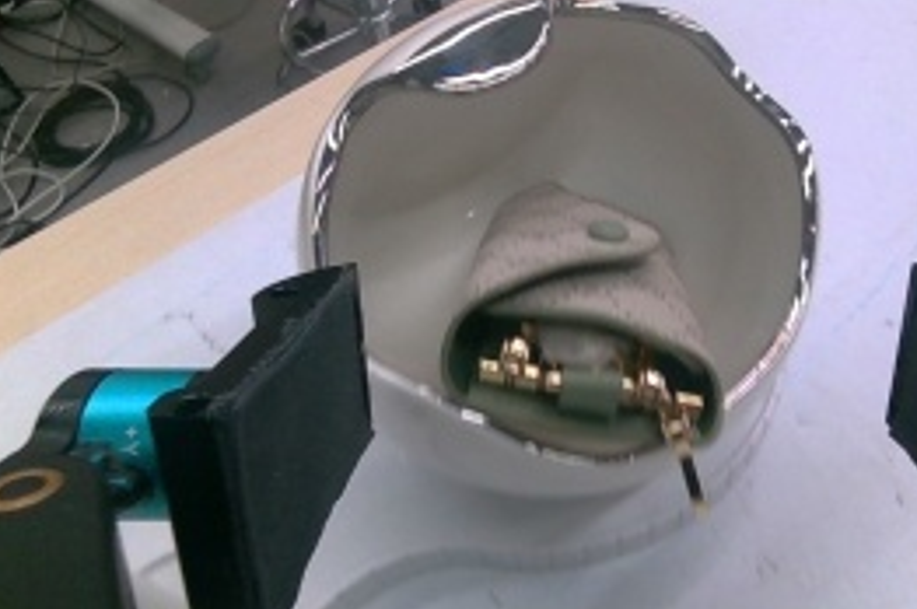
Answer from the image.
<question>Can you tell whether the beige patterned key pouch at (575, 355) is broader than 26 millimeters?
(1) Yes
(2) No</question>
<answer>(1) Yes</answer>
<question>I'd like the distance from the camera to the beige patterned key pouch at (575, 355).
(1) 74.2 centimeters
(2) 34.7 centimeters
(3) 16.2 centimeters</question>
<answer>(3) 16.2 centimeters</answer>
